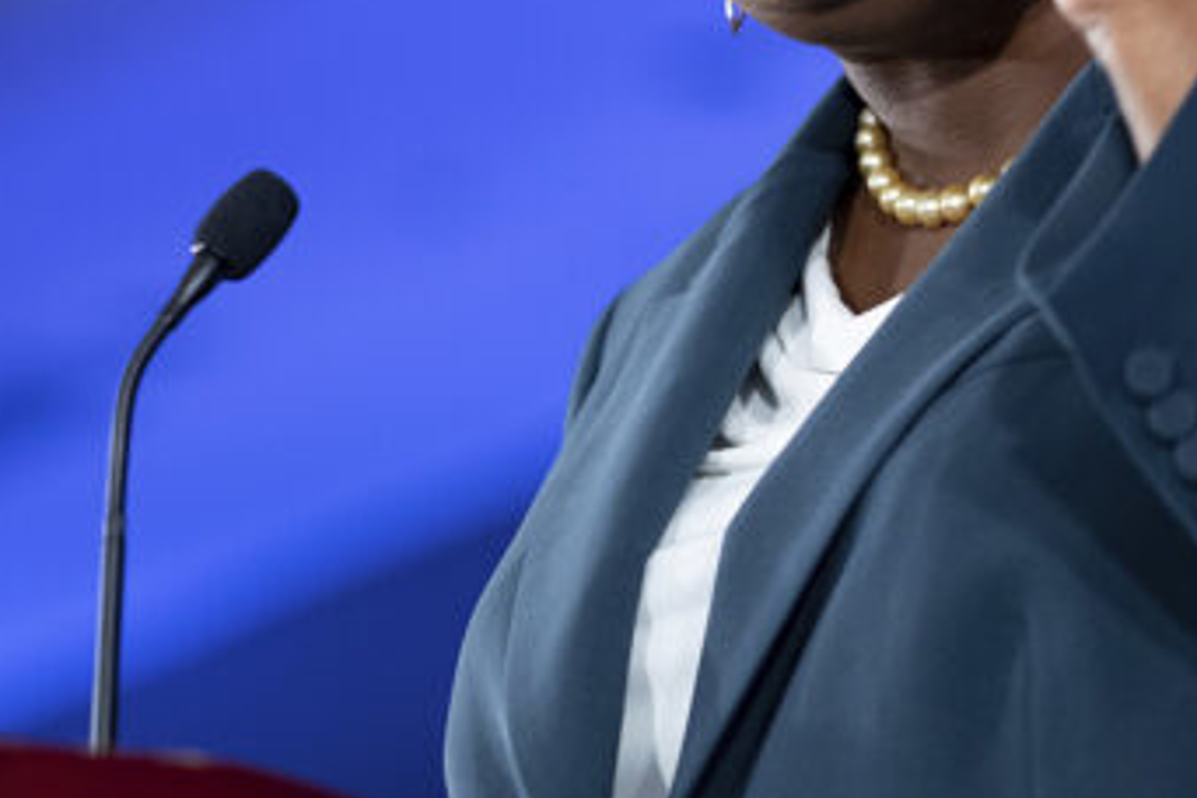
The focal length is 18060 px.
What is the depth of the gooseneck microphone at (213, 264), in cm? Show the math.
Opposite edges: (283, 178), (87, 751)
True span across the line of sight ≈ 15.4 cm
Span in pixels = √((283 − 87)² + (751 − 178)²) = 606 px
Depth = focal length × true span ÷ span in pixels = 18060 × 15.4 ÷ 606 = 459.0 cm
